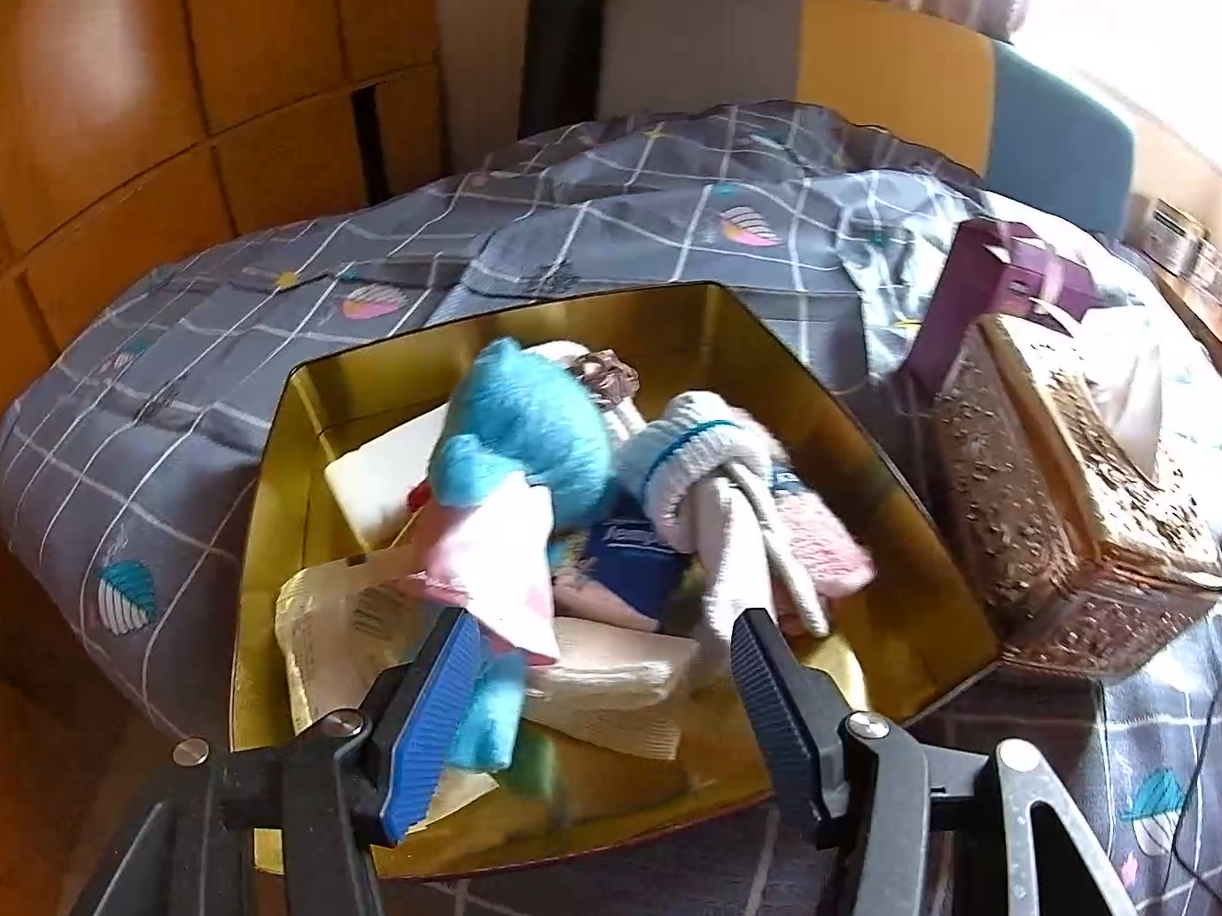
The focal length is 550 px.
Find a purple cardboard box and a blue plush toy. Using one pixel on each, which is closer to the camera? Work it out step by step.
Purple cardboard box: pixel (1002, 267), depth ≈ 24.0 cm
Blue plush toy: pixel (519, 415), depth ≈ 18.1 cm
Compare the depths: 18.1 < 24.0
Closer to the camera: blue plush toy
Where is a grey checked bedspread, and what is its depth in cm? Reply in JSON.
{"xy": [140, 462], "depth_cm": 30.0}
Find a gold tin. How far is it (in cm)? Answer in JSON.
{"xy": [918, 630], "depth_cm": 20.5}
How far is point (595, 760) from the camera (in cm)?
18.5
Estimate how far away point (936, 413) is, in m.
0.273
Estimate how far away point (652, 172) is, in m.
0.597
